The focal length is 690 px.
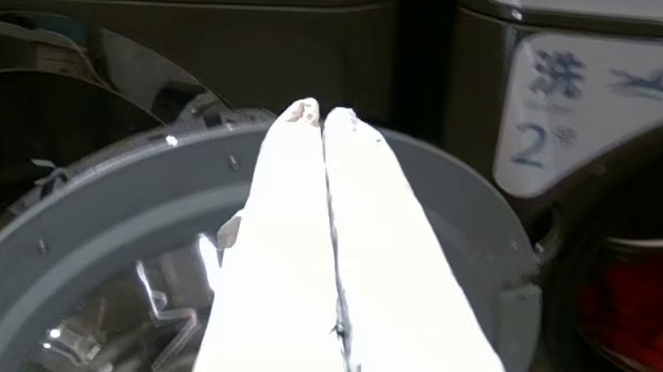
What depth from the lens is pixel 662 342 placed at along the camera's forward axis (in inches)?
35.26

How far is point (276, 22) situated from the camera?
1.816ft

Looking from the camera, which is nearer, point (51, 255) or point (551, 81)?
point (51, 255)

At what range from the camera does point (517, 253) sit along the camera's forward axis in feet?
1.87

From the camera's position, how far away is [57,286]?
44.5 cm

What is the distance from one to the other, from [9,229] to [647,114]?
0.46m

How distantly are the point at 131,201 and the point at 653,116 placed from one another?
38.7 cm

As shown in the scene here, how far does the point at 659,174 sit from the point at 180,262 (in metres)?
0.39

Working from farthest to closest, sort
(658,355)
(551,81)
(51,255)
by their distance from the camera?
(658,355) > (551,81) > (51,255)

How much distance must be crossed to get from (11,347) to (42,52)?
28.5cm

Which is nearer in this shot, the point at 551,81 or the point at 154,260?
the point at 154,260

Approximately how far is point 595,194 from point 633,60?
0.420ft

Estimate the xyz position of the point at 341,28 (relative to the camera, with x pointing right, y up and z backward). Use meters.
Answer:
(0.005, 0.126, -0.552)

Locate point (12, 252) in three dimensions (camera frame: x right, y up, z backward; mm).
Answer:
(-207, -43, -425)

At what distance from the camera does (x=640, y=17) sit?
49.3cm

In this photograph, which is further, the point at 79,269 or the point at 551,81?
the point at 551,81

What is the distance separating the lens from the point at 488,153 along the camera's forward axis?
59.5cm

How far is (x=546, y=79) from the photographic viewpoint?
0.54 meters

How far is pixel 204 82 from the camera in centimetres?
59.8

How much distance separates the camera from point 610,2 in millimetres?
490

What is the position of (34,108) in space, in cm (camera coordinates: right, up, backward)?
(-30.2, 7.9, -66.5)

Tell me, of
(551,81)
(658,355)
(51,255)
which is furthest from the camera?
(658,355)

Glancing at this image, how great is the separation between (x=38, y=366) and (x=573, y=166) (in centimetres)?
43.9
